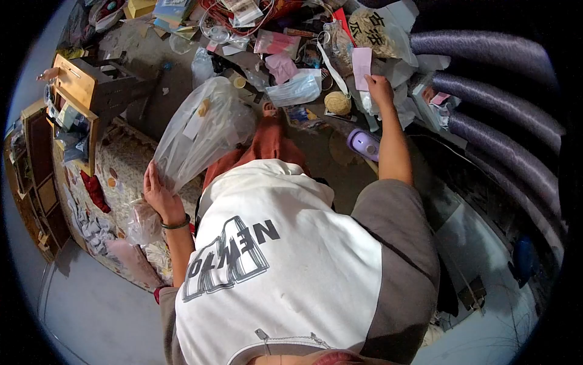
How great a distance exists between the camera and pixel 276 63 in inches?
20.59

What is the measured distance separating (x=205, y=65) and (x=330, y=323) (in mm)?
1276

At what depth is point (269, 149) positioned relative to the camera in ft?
1.62

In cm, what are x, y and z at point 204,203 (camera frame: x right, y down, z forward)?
(-19.2, 5.4, 39.2)

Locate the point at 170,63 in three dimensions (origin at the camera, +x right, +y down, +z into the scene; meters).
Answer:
(-0.841, -0.818, 0.925)

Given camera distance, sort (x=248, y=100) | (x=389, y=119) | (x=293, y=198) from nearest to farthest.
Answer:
(x=293, y=198) → (x=389, y=119) → (x=248, y=100)

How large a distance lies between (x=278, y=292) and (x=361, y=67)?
0.58 m

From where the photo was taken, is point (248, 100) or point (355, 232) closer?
point (355, 232)

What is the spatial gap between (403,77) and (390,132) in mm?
280

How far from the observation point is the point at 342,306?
0.14 metres

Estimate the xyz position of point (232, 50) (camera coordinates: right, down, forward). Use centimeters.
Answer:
(-18.9, -42.4, 48.6)

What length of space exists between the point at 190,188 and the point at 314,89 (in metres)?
0.87

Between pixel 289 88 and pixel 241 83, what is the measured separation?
62.5 centimetres

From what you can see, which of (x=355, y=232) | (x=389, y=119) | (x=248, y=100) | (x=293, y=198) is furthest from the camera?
(x=248, y=100)

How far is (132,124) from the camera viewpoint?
98.8 cm

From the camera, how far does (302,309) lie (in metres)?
0.15

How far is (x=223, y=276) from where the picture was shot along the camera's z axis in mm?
181

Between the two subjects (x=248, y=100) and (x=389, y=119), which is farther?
(x=248, y=100)

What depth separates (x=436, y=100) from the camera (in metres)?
0.42

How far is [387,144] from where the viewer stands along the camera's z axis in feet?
1.27

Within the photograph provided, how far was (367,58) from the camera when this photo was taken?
421mm

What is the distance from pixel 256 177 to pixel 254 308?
253mm
